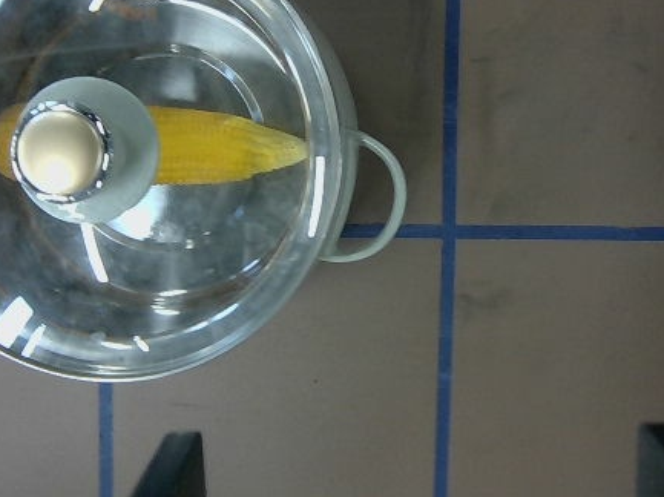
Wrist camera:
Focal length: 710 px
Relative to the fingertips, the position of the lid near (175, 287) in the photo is higher.
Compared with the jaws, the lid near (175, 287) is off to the left.
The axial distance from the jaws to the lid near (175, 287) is 260 millimeters.
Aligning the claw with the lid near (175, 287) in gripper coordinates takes 124 millimeters to the left and 30 millimeters down.
